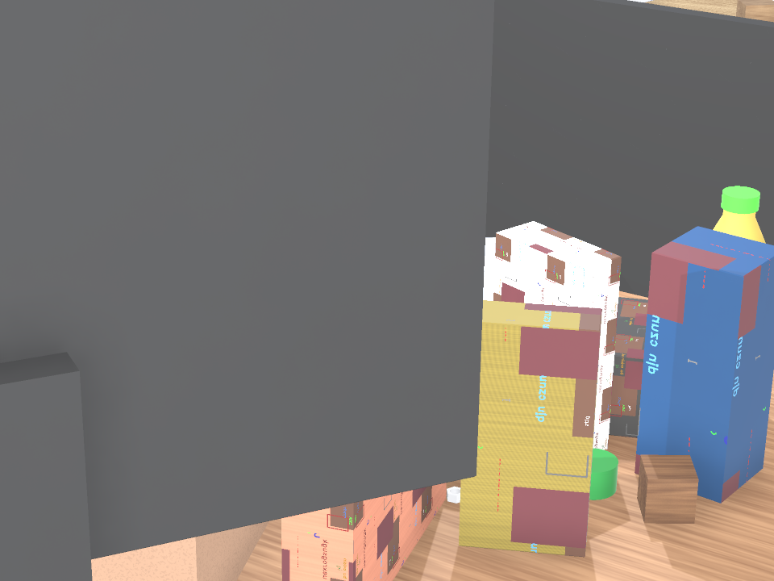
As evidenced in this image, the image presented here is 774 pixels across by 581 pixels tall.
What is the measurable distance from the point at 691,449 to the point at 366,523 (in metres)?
0.312

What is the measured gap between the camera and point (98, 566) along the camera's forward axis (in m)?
1.157

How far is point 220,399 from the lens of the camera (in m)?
0.980

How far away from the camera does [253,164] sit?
93.6 centimetres

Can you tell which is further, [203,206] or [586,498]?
[586,498]

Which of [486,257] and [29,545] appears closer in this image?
[29,545]

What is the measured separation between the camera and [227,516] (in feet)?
3.315

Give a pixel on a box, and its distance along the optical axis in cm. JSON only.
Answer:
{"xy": [709, 357], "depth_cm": 131.5}

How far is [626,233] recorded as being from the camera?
1.899m

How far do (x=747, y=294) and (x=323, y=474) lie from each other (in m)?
0.412

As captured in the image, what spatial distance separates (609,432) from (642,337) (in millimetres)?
83

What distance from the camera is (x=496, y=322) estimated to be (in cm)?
121.6

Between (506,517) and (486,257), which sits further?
(486,257)

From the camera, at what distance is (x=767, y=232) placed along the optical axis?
181.1 centimetres

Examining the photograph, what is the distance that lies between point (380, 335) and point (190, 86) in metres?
0.193

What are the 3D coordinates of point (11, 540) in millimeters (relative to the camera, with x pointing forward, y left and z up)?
(927, 197, -131)

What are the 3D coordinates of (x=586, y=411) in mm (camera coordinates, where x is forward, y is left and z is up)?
(1230, -139, -84)

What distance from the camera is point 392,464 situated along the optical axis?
3.432 feet
